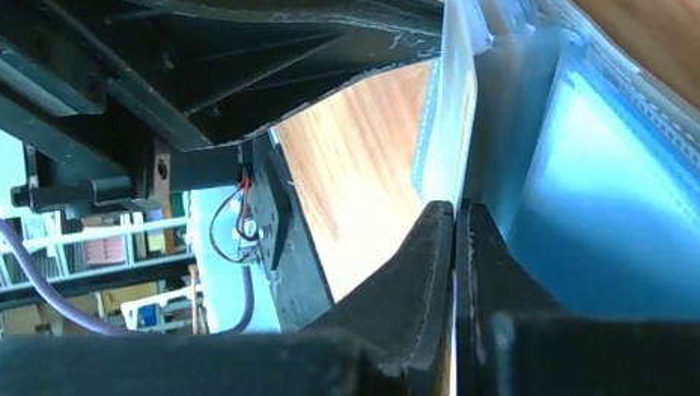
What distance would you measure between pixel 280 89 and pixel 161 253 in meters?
4.67

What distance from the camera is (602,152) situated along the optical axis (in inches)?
4.31

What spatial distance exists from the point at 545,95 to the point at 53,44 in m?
0.10

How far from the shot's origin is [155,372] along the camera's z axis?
36 millimetres

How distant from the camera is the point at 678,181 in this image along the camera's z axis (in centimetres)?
9.3

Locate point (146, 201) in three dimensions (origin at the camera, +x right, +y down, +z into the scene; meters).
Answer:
(-0.054, 0.000, 0.188)

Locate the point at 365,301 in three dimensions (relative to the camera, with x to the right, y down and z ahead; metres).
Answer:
(0.002, 0.014, 0.089)

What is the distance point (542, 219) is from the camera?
125mm

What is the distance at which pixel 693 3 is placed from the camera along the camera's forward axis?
111mm

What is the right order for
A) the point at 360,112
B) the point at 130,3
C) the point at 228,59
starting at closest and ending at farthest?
the point at 130,3 < the point at 228,59 < the point at 360,112

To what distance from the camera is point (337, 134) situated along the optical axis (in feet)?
1.07

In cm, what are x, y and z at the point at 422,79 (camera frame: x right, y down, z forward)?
(2.6, -4.2, 22.7)

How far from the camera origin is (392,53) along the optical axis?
0.616ft

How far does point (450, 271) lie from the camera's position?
10.1cm

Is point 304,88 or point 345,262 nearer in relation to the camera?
point 304,88

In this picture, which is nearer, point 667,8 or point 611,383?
point 611,383

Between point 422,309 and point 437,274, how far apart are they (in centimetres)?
1.4

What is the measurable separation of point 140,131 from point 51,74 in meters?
0.05

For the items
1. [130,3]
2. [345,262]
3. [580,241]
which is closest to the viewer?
[580,241]

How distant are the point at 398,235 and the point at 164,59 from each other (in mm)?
130

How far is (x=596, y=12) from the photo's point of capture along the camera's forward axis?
13.6 centimetres

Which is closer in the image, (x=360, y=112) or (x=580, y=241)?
(x=580, y=241)

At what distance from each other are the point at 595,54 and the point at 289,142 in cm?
31.2
